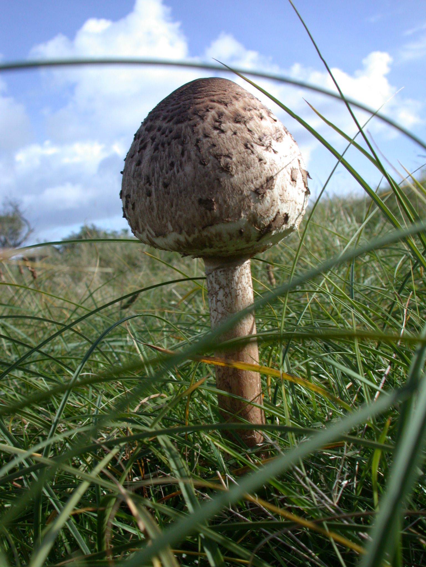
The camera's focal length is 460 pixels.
How far back is the mushroom stem @ [221, 309] relative to the mushroom @ [216, 207], as seen by the camera? A rough figure will do. Answer in a sentence.
The camera's distance to the mushroom stem @ [221, 309] is greater than its distance to the mushroom @ [216, 207] by 3 centimetres.
Please report the distance between the lens and the spot at pixel [212, 165]. A rough figure will do. Answer in a sentence.
The range from the camera to the spot at pixel [212, 165] is 18 centimetres.
Tell me the distance from the camera to the spot at pixel [204, 131]. A rough figure will do. Answer in a sentence.
The distance between the lens and the spot at pixel [204, 131] is 18 centimetres.
camera to the spot at pixel [204, 202] distance pls
A rough figure will do. Answer in a sentence.
The depth of the spot at pixel [204, 202] is 18 centimetres.
Along the viewing direction, how far away is the spot at pixel [241, 190]? A rough figure will do. Answer in a sentence.
Relative to the camera, the spot at pixel [241, 190] sits at a depth of 18 centimetres.
How distant is the mushroom stem @ [221, 309] from the mushroom @ [216, 207]? A rough figure will do. Answer in a sentence.
From the mushroom @ [216, 207] to the mushroom stem @ [221, 309] it is 5 centimetres.
